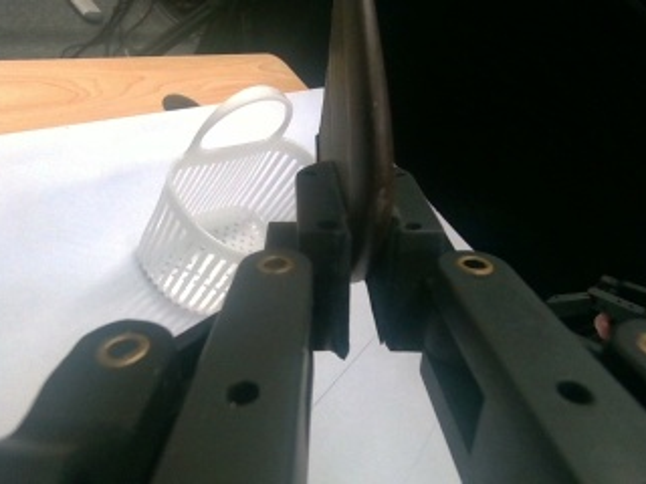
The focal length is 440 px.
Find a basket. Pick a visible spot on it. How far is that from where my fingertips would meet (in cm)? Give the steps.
Where the fingertips would meet: at (340, 223), depth ≈ 10.8 cm
Basket: at (227, 194), depth ≈ 35.9 cm
Forward = object depth - fingertip depth = 35.9 - 10.8 = 25.1 cm
Right of the fingertips ≈ -8.2 cm
Down from the fingertips ≈ -3.5 cm
Straight-line distance = √(forward² + right² + down²) = √(25.1² + (-8.2)² + (-3.5)²) = 26.6 cm
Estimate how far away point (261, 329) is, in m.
0.066
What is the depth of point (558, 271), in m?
1.185
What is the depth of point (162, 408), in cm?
5.8
